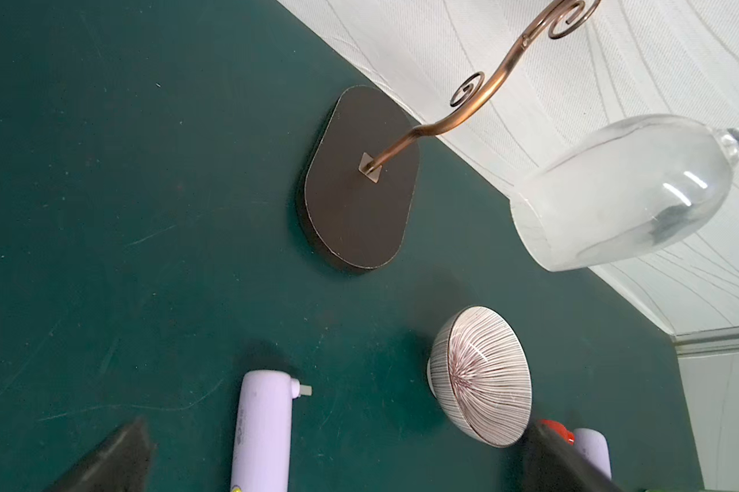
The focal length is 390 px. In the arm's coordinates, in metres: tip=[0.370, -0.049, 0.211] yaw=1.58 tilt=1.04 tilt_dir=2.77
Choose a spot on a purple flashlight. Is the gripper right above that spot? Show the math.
Purple flashlight: pixel (262, 468)
Going straight down, the gripper lands at: (169, 440)
Gap right in the picture ≈ 0.051 m
Gap up in the picture ≈ -0.015 m
Picture right, in the arm's axes = (cos(yaw), sin(yaw)) = (cos(1.58), sin(1.58)) = (-0.009, 1.000)
Picture up, in the arm's axes = (-sin(yaw), cos(yaw)) = (-1.000, -0.009)
Move = gap right · picture right + gap up · picture up = 0.051 · (-0.009, 1.000) + (-0.015) · (-1.000, -0.009) = (0.015, 0.051) m
New position = tip + move = (0.370, -0.049) + (0.015, 0.051) = (0.385, 0.002) m
Length of the move = √(0.015² + 0.051²) = 0.053 m
Lined up (within 0.02 m)? 0.053 ≥ 0.02, so no
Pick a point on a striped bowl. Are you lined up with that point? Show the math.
Striped bowl: pixel (481, 374)
Going straight down, the gripper lands at: (169, 440)
Gap right in the picture ≈ 0.286 m
Gap up in the picture ≈ 0.051 m
Picture right, in the arm's axes = (cos(yaw), sin(yaw)) = (cos(1.58), sin(1.58)) = (-0.009, 1.000)
Picture up, in the arm's axes = (-sin(yaw), cos(yaw)) = (-1.000, -0.009)
Move = gap right · picture right + gap up · picture up = 0.286 · (-0.009, 1.000) + 0.051 · (-1.000, -0.009) = (-0.054, 0.286) m
New position = tip + move = (0.370, -0.049) + (-0.054, 0.286) = (0.316, 0.237) m
Length of the move = √((-0.054)² + 0.286²) = 0.291 m
Lined up (within 0.02 m)? 0.291 ≥ 0.02, so no
